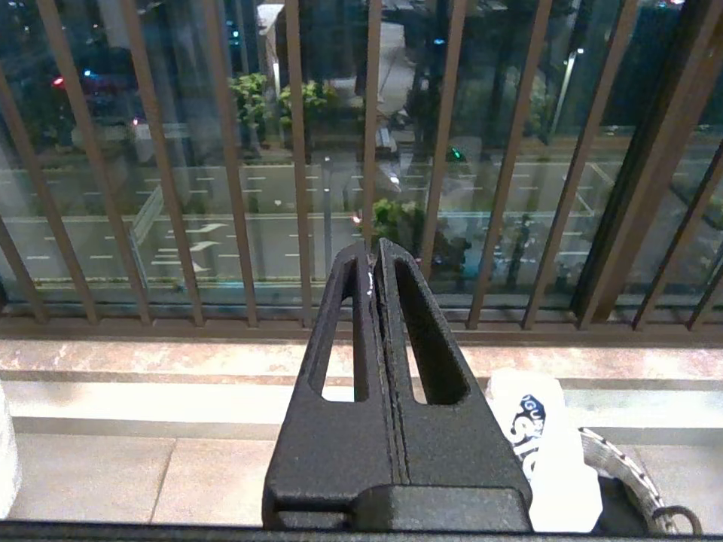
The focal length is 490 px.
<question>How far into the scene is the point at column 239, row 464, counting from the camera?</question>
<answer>1208 mm.</answer>
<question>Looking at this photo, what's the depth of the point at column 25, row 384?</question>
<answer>1146 mm.</answer>
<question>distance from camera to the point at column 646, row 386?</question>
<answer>1137 mm.</answer>
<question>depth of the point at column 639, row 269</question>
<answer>1120 mm.</answer>
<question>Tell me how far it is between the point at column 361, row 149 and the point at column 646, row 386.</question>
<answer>840 mm.</answer>
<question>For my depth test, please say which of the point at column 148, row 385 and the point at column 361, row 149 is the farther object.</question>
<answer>The point at column 148, row 385.</answer>
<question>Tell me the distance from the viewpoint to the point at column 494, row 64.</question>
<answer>815 mm.</answer>
